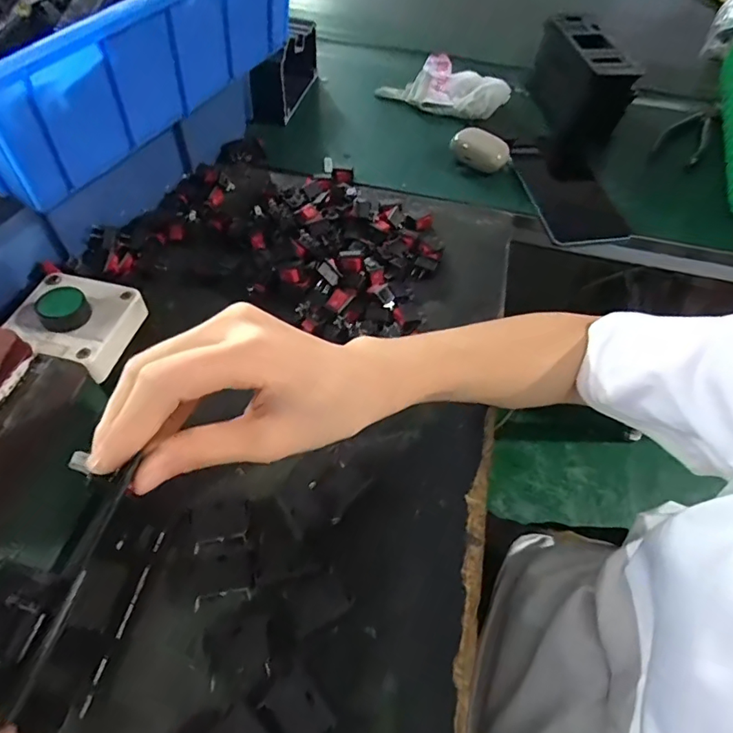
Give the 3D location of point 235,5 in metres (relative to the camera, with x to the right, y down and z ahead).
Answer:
(-0.095, -0.263, 0.364)

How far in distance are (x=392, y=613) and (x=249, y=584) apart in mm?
82

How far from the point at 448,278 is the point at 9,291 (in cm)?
33.0

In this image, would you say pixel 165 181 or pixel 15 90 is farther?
pixel 165 181

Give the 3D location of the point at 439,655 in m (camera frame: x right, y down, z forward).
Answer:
(0.039, 0.156, 0.270)

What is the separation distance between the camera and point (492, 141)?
506 millimetres

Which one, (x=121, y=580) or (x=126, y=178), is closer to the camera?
(x=121, y=580)

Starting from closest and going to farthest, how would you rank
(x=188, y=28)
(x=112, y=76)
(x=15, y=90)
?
(x=15, y=90) < (x=112, y=76) < (x=188, y=28)

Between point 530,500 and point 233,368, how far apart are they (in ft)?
3.386

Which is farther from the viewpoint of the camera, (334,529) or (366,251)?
(366,251)

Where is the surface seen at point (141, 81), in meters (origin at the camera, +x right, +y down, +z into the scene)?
(-0.145, -0.185, 0.323)

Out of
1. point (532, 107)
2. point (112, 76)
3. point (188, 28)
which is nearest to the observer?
point (112, 76)

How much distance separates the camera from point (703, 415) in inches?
10.78

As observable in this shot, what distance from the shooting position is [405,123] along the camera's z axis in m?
0.553

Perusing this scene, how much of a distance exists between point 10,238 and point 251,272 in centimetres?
16.2

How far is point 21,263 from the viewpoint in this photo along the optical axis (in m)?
0.350

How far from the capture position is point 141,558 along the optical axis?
0.954 feet

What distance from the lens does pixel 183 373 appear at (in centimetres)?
17.7

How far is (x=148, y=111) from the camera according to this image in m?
0.341

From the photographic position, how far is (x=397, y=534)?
0.308 metres

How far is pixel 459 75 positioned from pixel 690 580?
560 millimetres

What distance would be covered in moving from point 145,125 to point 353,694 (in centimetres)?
37.4

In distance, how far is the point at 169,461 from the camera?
19.7cm
